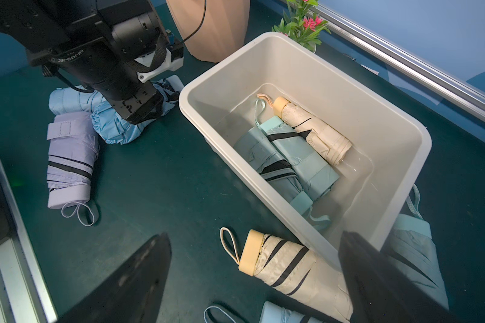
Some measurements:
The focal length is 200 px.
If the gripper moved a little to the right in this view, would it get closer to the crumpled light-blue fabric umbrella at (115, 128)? no
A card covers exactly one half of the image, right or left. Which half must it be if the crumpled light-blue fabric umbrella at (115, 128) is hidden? left
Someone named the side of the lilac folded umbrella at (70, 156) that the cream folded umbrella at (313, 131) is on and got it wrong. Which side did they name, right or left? left
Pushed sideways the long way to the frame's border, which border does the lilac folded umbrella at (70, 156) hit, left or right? right
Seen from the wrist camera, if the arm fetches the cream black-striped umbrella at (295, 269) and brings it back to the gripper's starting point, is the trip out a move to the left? no
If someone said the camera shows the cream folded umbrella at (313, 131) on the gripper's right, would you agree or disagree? agree
